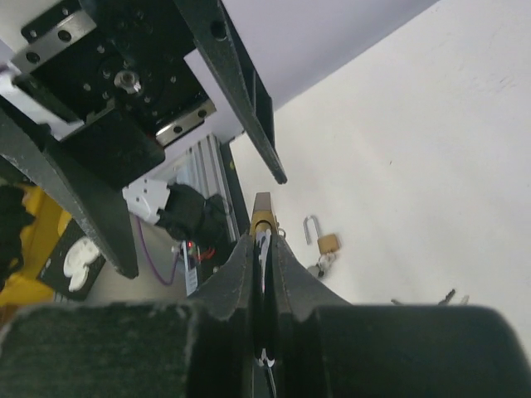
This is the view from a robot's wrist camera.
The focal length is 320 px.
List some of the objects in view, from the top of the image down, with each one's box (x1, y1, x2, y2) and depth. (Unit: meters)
- yellow plastic container: [0, 187, 70, 306], 2.118 m
- brass padlock: [304, 216, 340, 255], 0.499 m

